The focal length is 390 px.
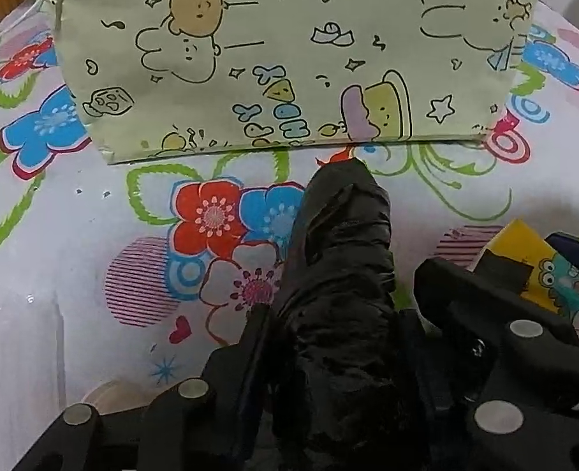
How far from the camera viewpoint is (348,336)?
0.086 metres

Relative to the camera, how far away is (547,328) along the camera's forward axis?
68 mm

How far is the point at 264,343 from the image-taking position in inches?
3.72

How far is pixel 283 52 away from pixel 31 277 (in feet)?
0.460

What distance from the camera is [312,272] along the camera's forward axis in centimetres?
10.1

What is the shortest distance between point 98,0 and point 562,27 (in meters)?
0.439

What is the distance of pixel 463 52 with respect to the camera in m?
0.137

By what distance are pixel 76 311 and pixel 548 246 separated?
0.573 ft

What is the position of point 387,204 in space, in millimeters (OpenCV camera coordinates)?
(30, -9, 118)

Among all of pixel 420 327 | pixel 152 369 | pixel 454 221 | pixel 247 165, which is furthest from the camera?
pixel 247 165

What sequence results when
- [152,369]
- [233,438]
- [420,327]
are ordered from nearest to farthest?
[233,438], [420,327], [152,369]

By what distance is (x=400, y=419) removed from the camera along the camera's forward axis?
74mm

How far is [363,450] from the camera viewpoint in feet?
0.231

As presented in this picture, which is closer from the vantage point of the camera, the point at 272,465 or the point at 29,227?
the point at 272,465

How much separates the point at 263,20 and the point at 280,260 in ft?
0.286

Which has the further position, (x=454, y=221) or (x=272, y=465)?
(x=454, y=221)

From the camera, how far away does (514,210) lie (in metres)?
0.158

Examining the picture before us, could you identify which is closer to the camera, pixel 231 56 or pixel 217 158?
pixel 231 56

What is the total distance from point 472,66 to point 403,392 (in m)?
0.136

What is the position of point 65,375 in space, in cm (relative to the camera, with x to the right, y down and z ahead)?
(-8.3, 5.2, 12.1)

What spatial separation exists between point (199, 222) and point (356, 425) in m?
0.108

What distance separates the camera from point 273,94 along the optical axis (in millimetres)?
150

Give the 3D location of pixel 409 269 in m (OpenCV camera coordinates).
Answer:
(0.045, 0.013, 0.143)
